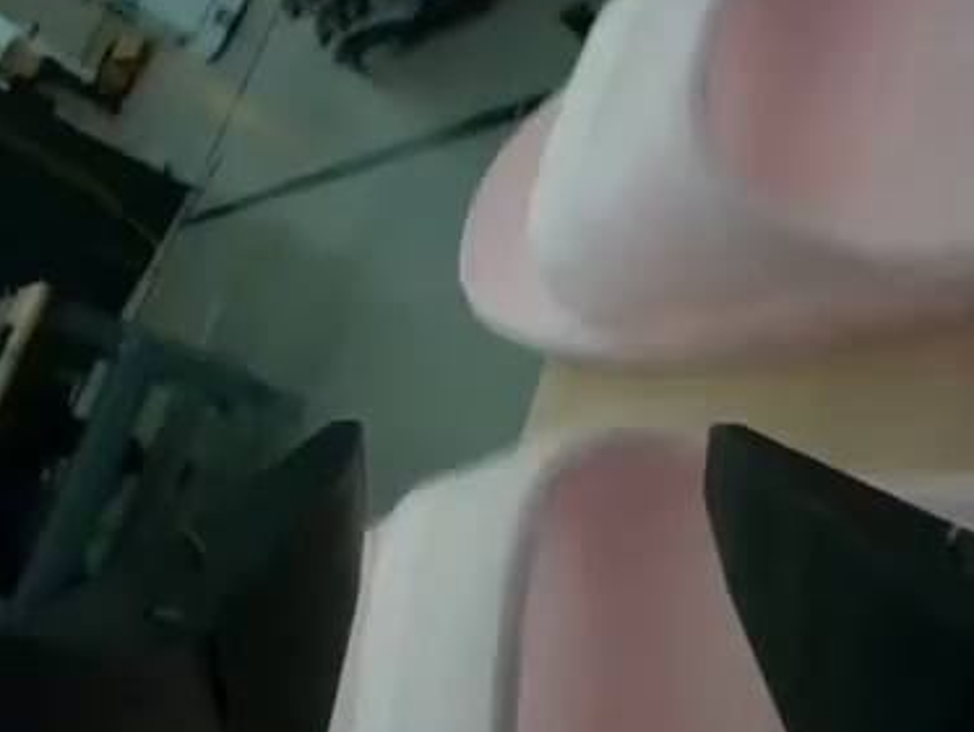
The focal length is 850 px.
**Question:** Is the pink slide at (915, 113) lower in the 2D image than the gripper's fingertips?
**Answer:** No.

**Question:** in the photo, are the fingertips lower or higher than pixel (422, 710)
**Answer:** In the photo, the fingertips appear higher than pixel (422, 710).

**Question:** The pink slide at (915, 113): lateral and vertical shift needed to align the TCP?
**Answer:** Go 2.7 inches to the right and 1.5 inches up.

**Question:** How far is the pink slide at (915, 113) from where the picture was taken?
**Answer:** Roughly 5.8 inches from the viewpoint.

